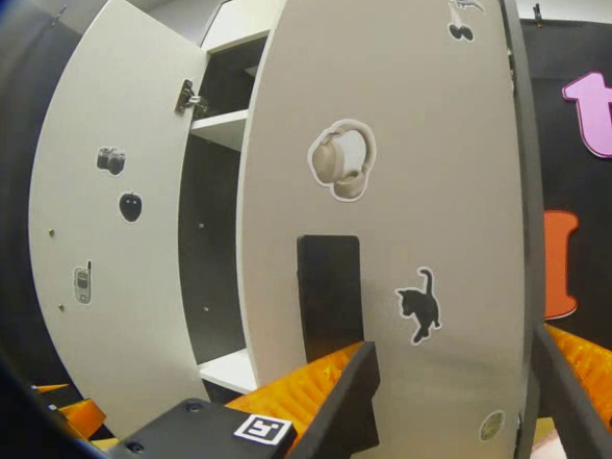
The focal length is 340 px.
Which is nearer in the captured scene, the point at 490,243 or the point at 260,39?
the point at 490,243

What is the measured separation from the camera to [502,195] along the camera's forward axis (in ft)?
0.831

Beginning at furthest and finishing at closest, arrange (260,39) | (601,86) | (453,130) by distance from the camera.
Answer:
(601,86) → (260,39) → (453,130)

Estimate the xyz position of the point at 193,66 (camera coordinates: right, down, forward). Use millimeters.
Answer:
(-231, -301, 506)

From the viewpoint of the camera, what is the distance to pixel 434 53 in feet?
0.741

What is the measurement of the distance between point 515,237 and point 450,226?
0.288ft

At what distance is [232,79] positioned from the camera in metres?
0.604

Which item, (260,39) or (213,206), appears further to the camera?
(213,206)

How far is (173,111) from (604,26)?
1.222 meters

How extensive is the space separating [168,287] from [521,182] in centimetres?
53.8

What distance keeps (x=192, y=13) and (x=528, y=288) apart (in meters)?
2.507

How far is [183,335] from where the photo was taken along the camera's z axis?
1.777 ft

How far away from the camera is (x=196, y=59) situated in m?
0.507

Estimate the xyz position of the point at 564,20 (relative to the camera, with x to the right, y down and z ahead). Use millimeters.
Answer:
(736, -766, 606)

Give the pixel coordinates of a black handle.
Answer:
(329, 296)

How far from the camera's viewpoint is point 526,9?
71.7 centimetres

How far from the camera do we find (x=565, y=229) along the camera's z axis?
0.607 m

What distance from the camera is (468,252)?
0.238 meters
